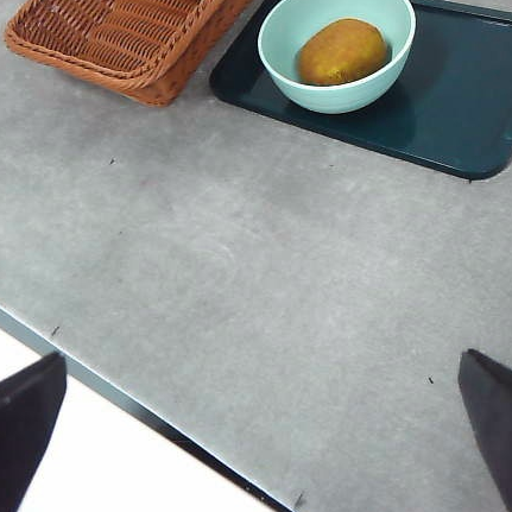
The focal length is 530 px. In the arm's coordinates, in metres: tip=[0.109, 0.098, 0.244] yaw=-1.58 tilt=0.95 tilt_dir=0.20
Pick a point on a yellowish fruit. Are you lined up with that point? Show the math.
Yellowish fruit: at (345, 51)
Spot straight below the gripper: (370, 491)
Offset right in the image ≈ 0.016 m (measured parallel to the ground, though from here the point appears left of the landing spot)
Offset up in the image ≈ 0.297 m
Image right, in the arm's axes = (cos(yaw), sin(yaw)) = (cos(-1.58), sin(-1.58)) = (-0.009, -1.000)
Image up, in the arm's axes = (-sin(yaw), cos(yaw)) = (1.000, -0.009)
Move = offset right × image right + offset up × image up = 0.016 × (-0.009, -1.000) + 0.297 × (1.000, -0.009) = (0.297, -0.019) m
Goal = tip + move = (0.109, 0.098) + (0.297, -0.019) = (0.406, 0.079) m
Distance to move = √(0.297² + (-0.019)²) = 0.298 m
Lined up (within 0.02 m)? 0.298 ≥ 0.02, so no
